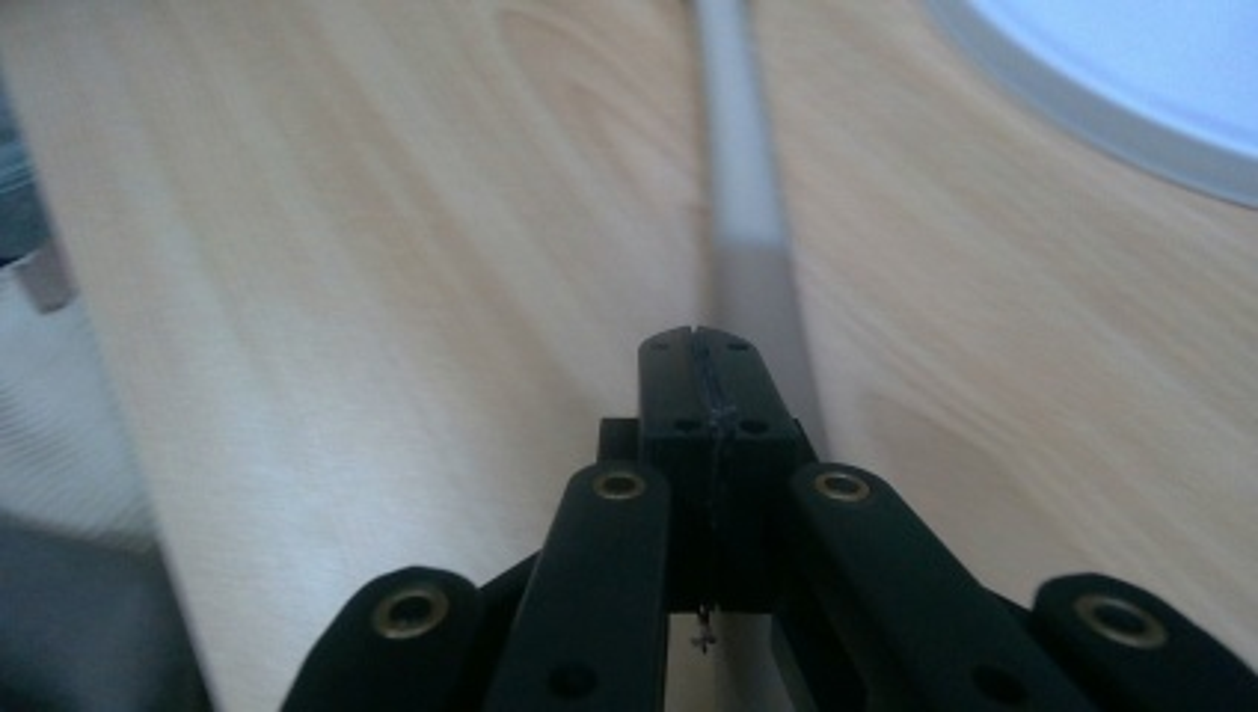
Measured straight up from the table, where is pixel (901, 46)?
Its height is 0.0 centimetres.
